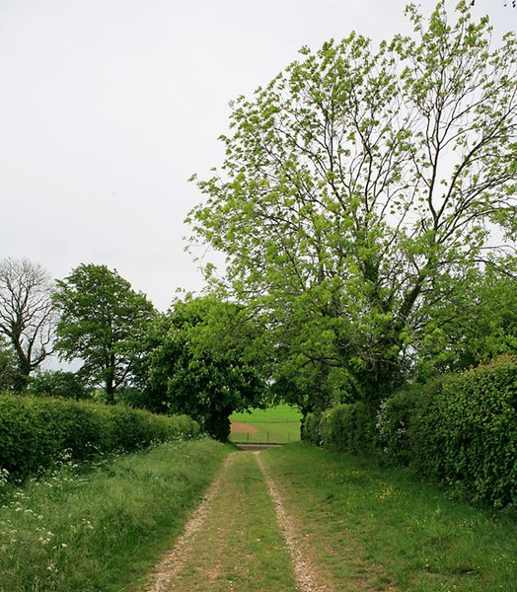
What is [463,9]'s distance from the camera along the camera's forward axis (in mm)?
14906

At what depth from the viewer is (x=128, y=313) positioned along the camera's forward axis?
45.3m

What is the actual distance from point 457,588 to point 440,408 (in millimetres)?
5790

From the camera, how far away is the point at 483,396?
28.7ft

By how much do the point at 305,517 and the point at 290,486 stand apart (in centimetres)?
458

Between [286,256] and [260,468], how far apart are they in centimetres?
1177

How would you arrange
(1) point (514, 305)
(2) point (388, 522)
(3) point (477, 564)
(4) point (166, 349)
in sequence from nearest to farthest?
1. (3) point (477, 564)
2. (2) point (388, 522)
3. (1) point (514, 305)
4. (4) point (166, 349)

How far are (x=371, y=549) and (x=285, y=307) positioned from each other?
8345 mm

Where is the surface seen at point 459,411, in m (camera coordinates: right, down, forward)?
(4.35, 2.51, 9.69)

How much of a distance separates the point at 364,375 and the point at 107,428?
9.44 meters

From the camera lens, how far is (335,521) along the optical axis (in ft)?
31.6

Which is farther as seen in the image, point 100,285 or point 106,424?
point 100,285

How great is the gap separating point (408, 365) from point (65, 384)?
35.6m

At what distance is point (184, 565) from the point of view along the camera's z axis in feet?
23.1

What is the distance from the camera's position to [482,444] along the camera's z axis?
28.4 feet

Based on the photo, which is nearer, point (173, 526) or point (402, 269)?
point (173, 526)

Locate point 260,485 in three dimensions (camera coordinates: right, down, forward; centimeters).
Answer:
(9, 655, 1540)

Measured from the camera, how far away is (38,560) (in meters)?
5.59

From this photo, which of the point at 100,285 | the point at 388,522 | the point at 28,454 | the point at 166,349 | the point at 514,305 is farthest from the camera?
the point at 100,285

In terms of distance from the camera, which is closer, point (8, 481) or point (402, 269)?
point (8, 481)

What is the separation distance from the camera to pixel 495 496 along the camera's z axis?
26.4 ft

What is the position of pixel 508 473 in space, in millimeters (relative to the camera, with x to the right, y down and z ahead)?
(4276, 3027, 7637)

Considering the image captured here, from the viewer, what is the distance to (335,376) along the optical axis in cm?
1917
